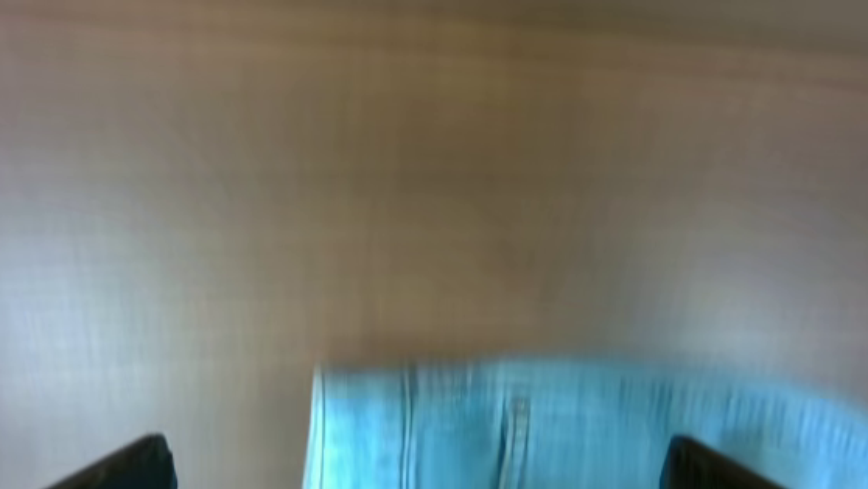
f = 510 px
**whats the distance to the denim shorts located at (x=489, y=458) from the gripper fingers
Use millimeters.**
165 mm

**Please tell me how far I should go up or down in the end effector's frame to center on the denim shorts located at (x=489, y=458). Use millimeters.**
down 115 mm

